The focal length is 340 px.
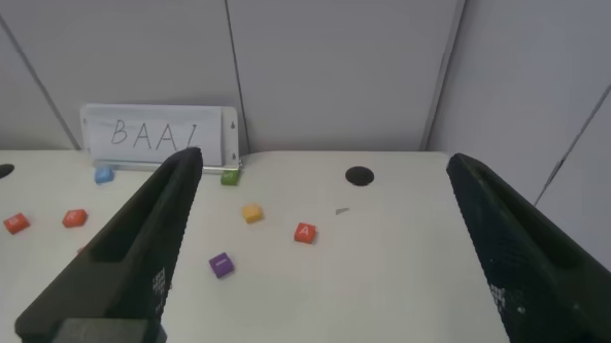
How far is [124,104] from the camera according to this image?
27.29 inches

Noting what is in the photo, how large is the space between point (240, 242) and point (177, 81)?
353 millimetres

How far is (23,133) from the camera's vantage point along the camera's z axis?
768 millimetres

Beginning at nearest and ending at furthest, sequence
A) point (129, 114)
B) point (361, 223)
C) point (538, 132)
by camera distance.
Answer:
point (538, 132) → point (361, 223) → point (129, 114)

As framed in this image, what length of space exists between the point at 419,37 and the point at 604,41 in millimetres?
311

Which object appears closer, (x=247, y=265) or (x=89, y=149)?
(x=247, y=265)

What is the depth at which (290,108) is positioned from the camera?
72.4 centimetres

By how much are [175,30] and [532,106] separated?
0.60 meters

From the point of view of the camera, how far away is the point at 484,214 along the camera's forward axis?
105 mm

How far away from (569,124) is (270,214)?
18.22 inches

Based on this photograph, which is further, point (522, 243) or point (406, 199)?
point (406, 199)

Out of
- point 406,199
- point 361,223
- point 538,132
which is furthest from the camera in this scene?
point 406,199

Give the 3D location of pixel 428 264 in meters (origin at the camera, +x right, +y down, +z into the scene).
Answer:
(0.198, 0.150, 0.541)

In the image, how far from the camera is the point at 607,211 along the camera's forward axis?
36.4 cm

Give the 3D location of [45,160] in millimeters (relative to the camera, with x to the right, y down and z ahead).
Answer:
(-605, -27, 760)

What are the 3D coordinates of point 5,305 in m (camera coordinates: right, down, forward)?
(-0.459, 0.205, 0.494)

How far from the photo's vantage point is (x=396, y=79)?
0.69 m

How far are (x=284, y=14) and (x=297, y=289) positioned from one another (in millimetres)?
470

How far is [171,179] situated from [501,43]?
59.6 centimetres

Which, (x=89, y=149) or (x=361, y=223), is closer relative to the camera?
(x=361, y=223)

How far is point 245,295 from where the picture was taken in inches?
19.91

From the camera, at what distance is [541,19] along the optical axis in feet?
1.48

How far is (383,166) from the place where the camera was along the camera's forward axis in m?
0.72
